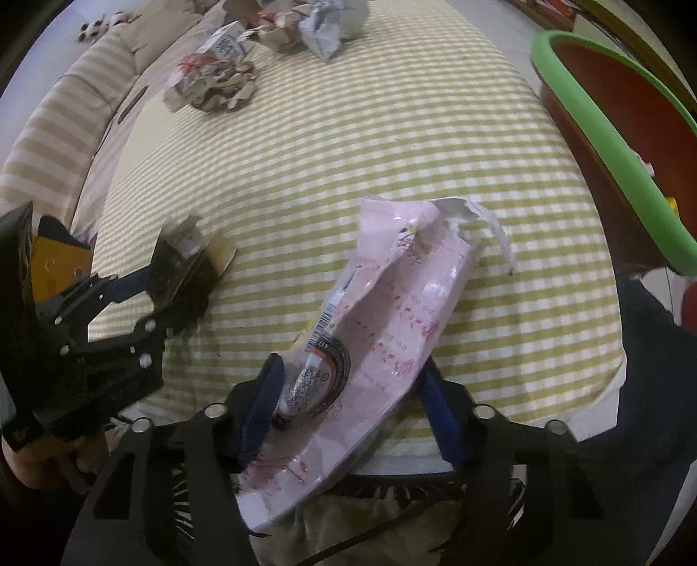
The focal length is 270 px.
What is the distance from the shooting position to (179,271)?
0.14 meters

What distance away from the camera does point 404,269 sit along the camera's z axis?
99 mm

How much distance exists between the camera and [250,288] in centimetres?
15.3

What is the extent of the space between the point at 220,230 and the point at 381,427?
0.16 metres

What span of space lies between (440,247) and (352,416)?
0.07 m

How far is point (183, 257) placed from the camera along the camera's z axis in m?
0.14

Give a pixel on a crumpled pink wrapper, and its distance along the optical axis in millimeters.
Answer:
(392, 322), 101 millimeters

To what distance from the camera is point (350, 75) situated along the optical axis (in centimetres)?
16.2

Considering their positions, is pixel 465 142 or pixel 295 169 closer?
pixel 465 142

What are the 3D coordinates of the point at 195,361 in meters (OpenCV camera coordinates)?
(-0.106, 0.047, 0.159)

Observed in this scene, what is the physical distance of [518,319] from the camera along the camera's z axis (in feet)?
0.36

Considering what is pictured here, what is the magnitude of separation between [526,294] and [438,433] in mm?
79

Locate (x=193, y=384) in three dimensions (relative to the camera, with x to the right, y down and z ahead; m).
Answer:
(-0.109, 0.064, 0.157)

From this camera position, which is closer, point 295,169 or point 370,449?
point 370,449

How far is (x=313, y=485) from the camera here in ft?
0.30

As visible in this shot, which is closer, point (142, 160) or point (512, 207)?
point (512, 207)

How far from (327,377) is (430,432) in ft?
0.20

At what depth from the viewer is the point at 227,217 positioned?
0.552 feet
